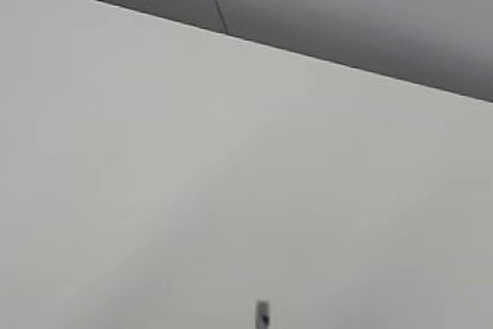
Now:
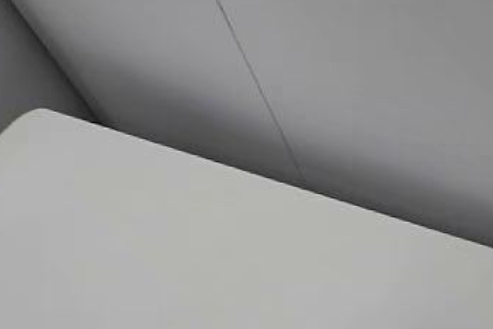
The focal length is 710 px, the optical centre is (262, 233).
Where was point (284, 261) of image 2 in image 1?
[218, 113]
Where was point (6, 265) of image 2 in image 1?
out of view
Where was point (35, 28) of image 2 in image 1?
out of view
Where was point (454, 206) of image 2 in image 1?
[403, 55]
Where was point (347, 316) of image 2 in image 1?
[292, 167]
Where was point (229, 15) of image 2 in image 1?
out of view
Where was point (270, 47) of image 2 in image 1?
out of view
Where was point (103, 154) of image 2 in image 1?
out of view
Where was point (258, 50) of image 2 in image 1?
out of view
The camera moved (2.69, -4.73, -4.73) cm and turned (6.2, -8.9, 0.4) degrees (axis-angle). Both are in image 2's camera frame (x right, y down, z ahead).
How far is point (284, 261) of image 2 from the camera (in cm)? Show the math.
Match in image 1: (218, 113)
Lens distortion: small
Without the rotation = (218, 113) rotated by (-6.2, 8.9, -0.4) degrees = (328, 191)
Disparity in y = 191 − 261 = -70 px
Pixels from centre = 191 − 233 = -42 px
Depth = (focal length × move down − pixels from centre × move ahead) ÷ disparity = (710 × (-4.73) − (-42) × (-4.73)) ÷ (-70) = (-3358.3 − 198.66) ÷ (-70) = -3556.96 ÷ (-70) = 50.8 cm
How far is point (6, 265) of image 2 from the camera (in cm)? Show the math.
Match in image 1: out of view, so can't triangulate
Depth ≈ 62.7 cm
